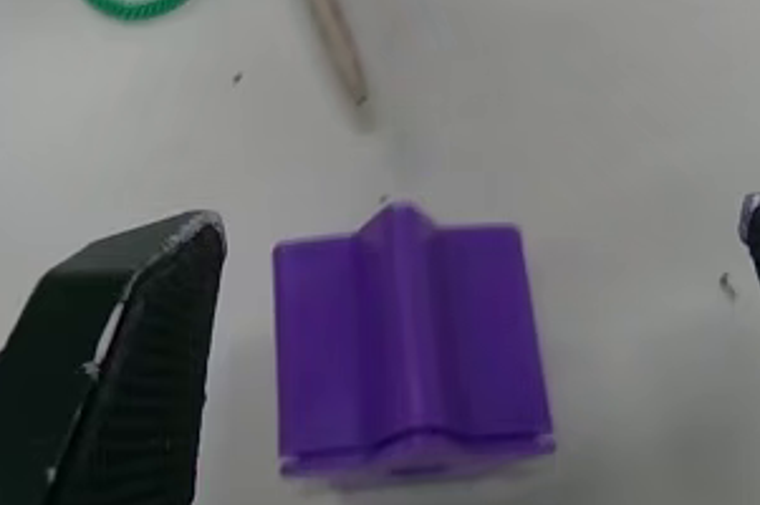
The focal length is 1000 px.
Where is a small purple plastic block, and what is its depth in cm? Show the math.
Pixel: (405, 329)
Opposite edges: (278, 349), (533, 333)
Apparent span = √((533 - 278)² + (349 - 333)²) = 256 px
Physical span ≈ 3.0 cm
Distance from the camera = focal length · physical span / apparent span = 1000 · 3.0 / 256 = 11.7 cm
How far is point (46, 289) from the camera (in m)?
0.08
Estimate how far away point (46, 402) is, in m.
0.06
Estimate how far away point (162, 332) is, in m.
0.08
